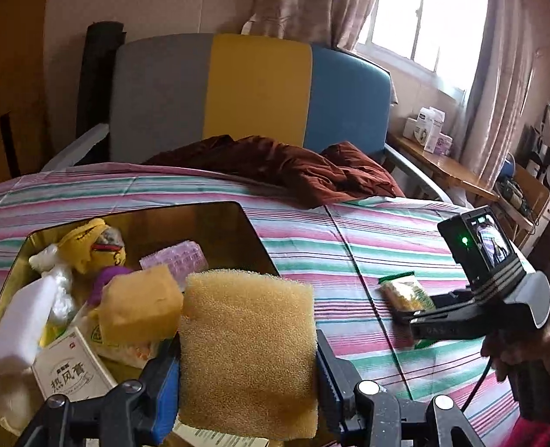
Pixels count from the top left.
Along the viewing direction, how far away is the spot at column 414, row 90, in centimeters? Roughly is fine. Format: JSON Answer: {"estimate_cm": 125}
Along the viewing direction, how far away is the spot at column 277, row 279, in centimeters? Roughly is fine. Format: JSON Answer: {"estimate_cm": 12}
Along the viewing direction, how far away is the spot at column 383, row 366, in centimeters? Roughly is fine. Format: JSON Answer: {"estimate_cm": 22}
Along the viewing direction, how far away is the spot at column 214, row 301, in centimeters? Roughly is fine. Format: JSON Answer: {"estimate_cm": 10}
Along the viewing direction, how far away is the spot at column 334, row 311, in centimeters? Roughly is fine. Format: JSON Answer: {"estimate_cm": 27}
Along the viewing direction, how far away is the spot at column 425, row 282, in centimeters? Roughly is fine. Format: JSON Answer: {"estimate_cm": 36}
